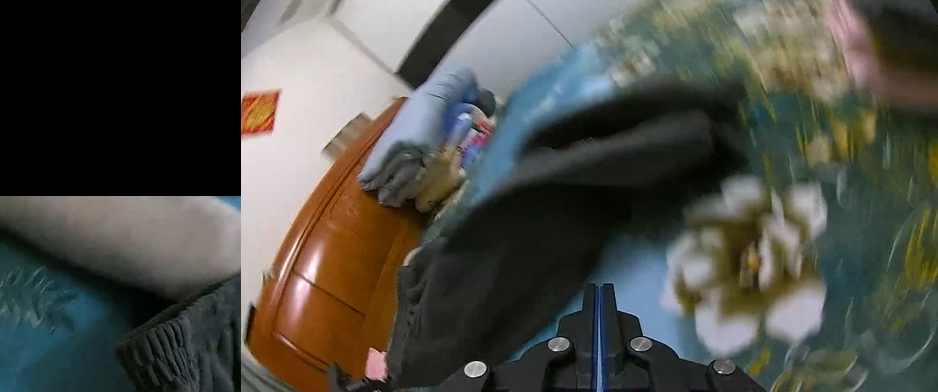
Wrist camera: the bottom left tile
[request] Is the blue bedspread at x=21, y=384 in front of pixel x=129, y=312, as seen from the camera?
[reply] Yes.
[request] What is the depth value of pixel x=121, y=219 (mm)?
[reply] About 216 millimeters.
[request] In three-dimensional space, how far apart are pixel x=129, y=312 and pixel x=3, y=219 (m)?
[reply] About 0.181 meters.
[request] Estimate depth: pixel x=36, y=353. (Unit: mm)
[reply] About 185 millimeters.
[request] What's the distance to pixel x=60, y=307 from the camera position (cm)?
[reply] About 22.1 centimeters.
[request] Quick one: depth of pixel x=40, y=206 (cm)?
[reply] About 19.4 centimeters.
